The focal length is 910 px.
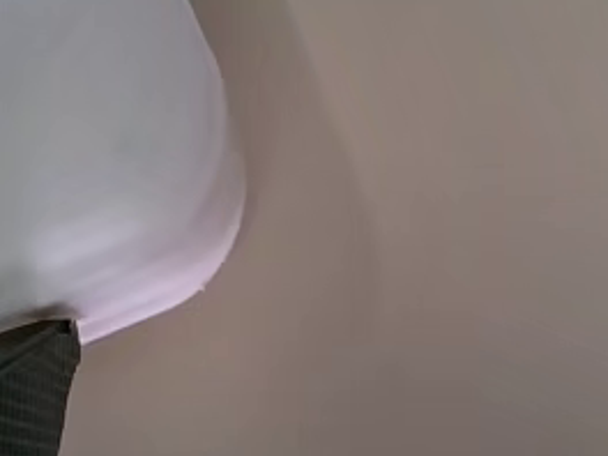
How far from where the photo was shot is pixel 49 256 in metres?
0.09

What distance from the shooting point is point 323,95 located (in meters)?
0.14

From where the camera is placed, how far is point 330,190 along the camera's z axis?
0.13 m

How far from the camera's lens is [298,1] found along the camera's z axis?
5.52 inches

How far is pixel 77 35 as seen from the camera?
96 mm

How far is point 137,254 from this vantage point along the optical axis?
0.10 m

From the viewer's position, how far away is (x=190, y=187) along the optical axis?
0.10 metres

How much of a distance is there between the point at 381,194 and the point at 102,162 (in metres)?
0.05

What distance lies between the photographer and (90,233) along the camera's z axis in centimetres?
9.2

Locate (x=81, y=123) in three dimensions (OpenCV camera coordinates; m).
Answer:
(-0.023, -0.011, 0.094)

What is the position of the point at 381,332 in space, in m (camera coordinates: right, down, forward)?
(0.010, 0.014, 0.121)

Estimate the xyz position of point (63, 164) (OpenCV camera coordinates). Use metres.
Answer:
(-0.024, -0.006, 0.093)

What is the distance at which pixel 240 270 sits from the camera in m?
0.12
